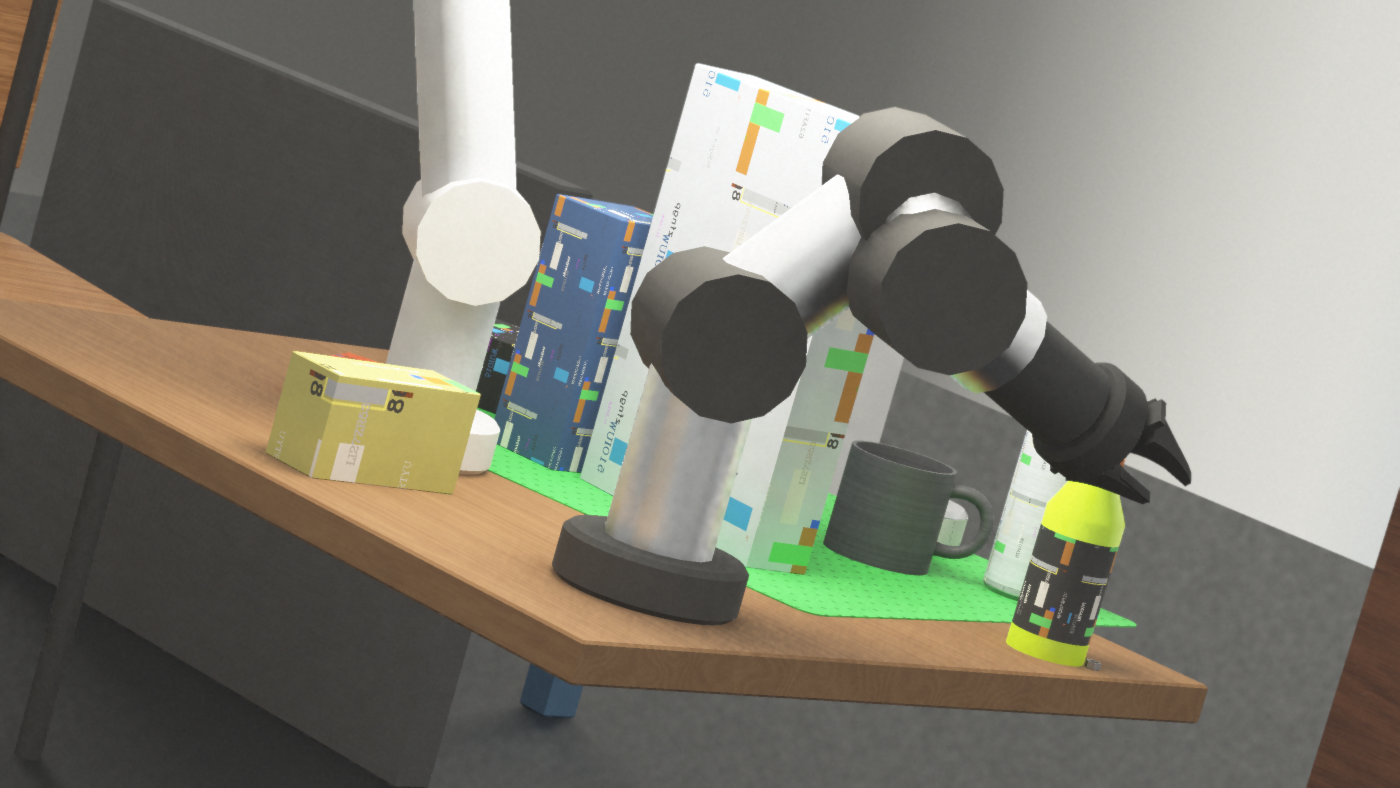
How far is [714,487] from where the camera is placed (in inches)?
105.98

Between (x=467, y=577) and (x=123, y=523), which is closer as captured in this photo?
(x=467, y=577)

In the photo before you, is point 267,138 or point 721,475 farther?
point 267,138

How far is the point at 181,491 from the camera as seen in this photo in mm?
4856

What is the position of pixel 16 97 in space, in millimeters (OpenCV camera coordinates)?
(-725, -314, 4479)

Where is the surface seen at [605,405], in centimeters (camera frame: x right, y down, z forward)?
(-6.8, 0.8, 305.9)

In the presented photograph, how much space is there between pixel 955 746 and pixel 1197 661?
119.3cm

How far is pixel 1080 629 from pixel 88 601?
228.9 cm

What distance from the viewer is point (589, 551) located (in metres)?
2.679

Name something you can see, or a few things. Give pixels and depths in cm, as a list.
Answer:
- mug [899, 510]: 304.8 cm

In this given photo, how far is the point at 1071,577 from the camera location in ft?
9.461

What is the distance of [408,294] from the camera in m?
2.964

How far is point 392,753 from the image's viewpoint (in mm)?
4553

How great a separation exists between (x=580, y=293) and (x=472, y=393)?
22.4 cm

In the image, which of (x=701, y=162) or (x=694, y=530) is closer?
(x=694, y=530)

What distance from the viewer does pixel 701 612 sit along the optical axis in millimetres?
2680

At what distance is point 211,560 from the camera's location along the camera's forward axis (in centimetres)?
480.5

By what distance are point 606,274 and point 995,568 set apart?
0.356m
